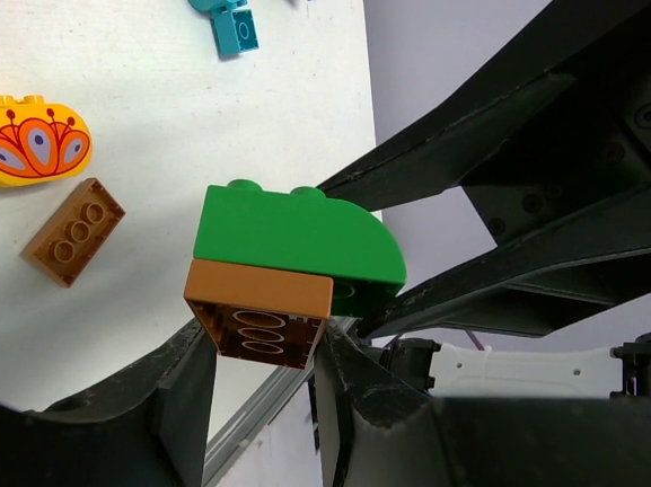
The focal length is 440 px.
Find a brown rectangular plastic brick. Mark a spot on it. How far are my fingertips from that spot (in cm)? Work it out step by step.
Where the fingertips would meet: pixel (265, 324), depth ≈ 14.9 cm
Brown rectangular plastic brick: pixel (66, 245), depth ≈ 26.6 cm
Forward = object depth − fingertip depth = 26.6 − 14.9 = 11.7 cm
Right of the fingertips ≈ -12.5 cm
Down from the fingertips ≈ -3.5 cm
Total distance = √(forward² + right² + down²) = √(11.7² + (-12.5)² + (-3.5)²) = 17.5 cm
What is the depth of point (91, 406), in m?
0.072
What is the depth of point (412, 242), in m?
0.816
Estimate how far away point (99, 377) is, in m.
0.301
